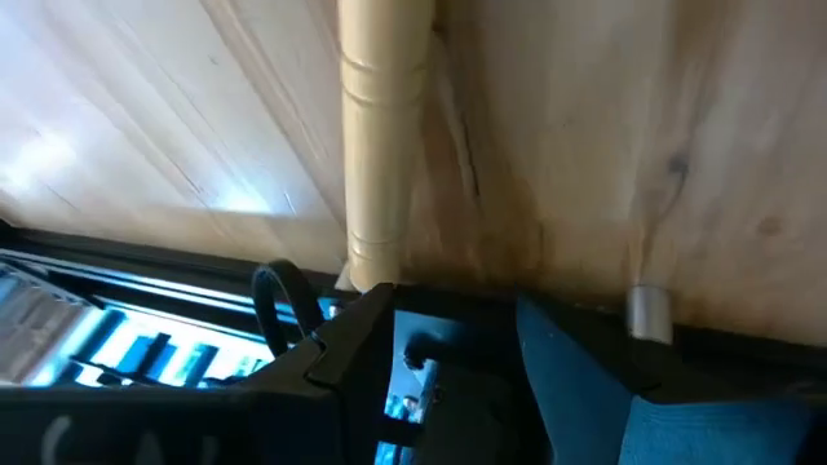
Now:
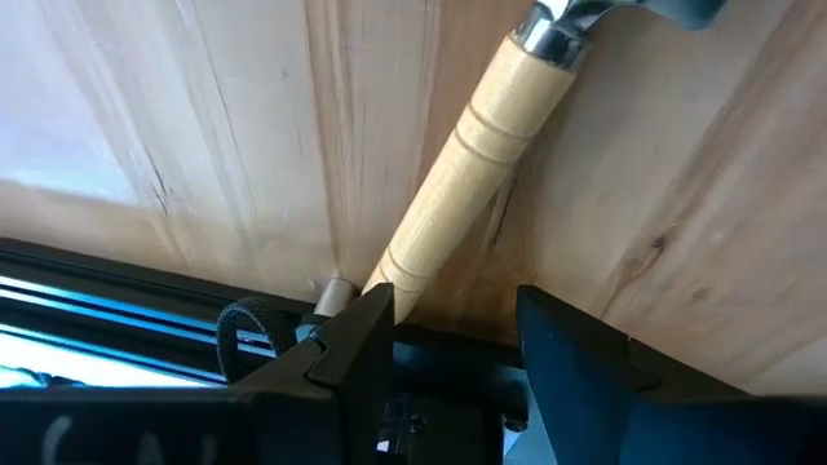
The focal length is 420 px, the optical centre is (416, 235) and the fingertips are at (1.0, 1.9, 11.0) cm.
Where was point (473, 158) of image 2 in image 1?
[362, 107]
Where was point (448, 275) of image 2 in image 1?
[451, 236]
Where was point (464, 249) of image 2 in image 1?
[450, 206]
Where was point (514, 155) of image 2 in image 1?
[411, 91]
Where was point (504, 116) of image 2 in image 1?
[362, 53]
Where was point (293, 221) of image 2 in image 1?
[297, 202]
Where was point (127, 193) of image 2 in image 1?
[177, 196]
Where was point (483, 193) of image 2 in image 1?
[395, 144]
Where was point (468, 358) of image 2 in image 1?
[491, 320]
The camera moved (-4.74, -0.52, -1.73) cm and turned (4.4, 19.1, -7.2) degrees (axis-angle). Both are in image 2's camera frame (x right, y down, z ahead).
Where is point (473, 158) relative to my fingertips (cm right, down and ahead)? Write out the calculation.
Same point in image 1: (362, 107)
Lens distortion: small
Without the rotation = (362, 107) rotated by (-4.4, -19.1, 7.2) degrees = (227, 116)
Disparity in x = 227 - 473 = -246 px
Pixels from centre = 227 - 416 = -189 px
Depth = (focal length · move right - pixels from centre · move ahead) / disparity = (420 · (-4.74) - (-189) · (-1.73)) / (-246) = (-1990.8 - 326.97) / (-246) = -2317.77 / (-246) = 9.4 cm
Right of the camera = (x - centre x) · depth / focal length = (473 - 416) · 9.4 / 420 = 1.3 cm
Down from the camera = (y - centre y) · depth / focal length = (158 - 235) · 9.4 / 420 = -1.7 cm
From the fingertips = (right, down, depth) - fingertips = (1.3, -1.7, 9.4) - (1.0, 1.9, 11.0) = (0.3, -3.6, -1.6) cm
Between the fingers? no
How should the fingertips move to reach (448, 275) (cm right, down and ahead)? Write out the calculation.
Same point in image 1: (451, 236)
Lens distortion: small
Without the rotation = (451, 236) rotated by (-4.4, -19.1, 7.2) degrees = (306, 265)
Disparity in x = 306 - 448 = -142 px
Pixels from centre = 306 - 416 = -110 px
Depth = (focal length · move right - pixels from centre · move ahead) / disparity = (420 · (-4.74) - (-110) · (-1.73)) / (-142) = (-1990.8 - 190.3) / (-142) = -2181.1 / (-142) = 15.4 cm
Right of the camera = (x - centre x) · depth / focal length = (448 - 416) · 15.4 / 420 = 1.2 cm
Down from the camera = (y - centre y) · depth / focal length = (275 - 235) · 15.4 / 420 = 1.5 cm
From the fingertips = (right, down, depth) - fingertips = (1.2, 1.5, 15.4) - (1.0, 1.9, 11.0) = (0.2, -0.4, 4.4) cm
Between the fingers? no
